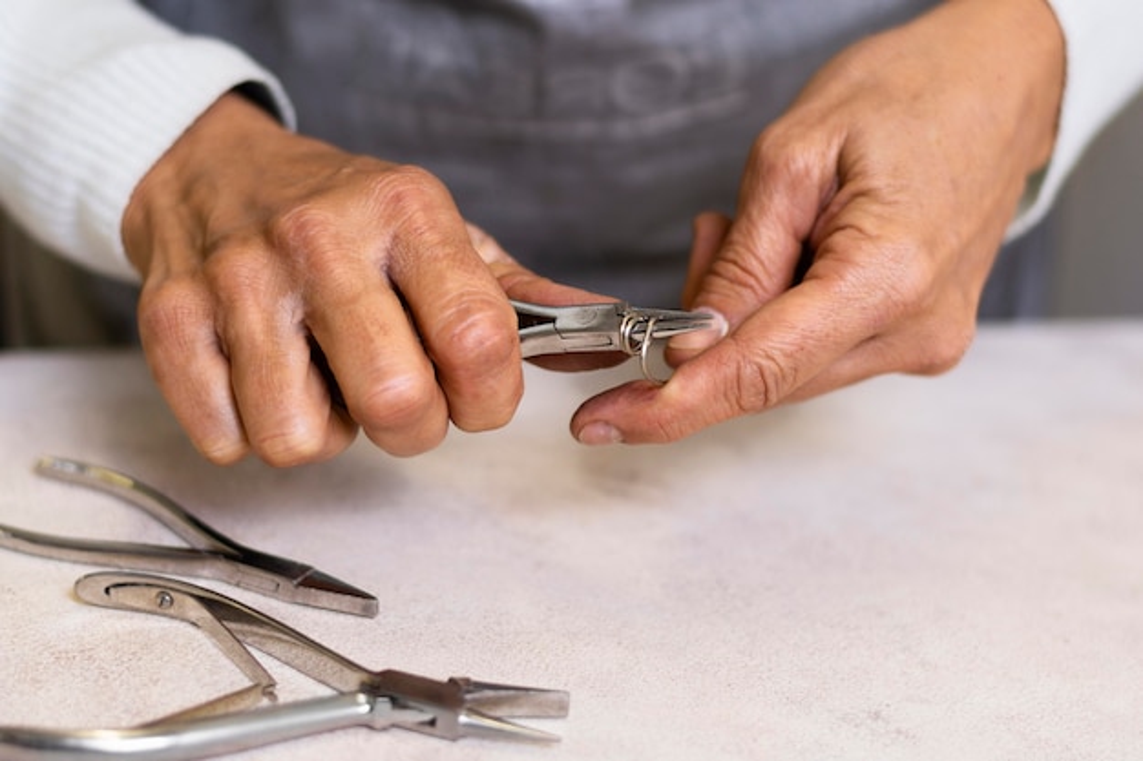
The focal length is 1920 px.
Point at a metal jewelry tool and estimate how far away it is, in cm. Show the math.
Location: (603, 329)
Edge pixels: (521, 329), (713, 323)
Apparent size = √((713 − 521)² + (329 − 323)²) = 192 px
Actual size ≈ 4.2 cm
Depth = focal length × actual size / apparent size = 1920 × 4.2 / 192 = 42.0 cm
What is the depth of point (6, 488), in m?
0.47
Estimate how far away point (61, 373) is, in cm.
53.4
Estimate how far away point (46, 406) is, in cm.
51.2
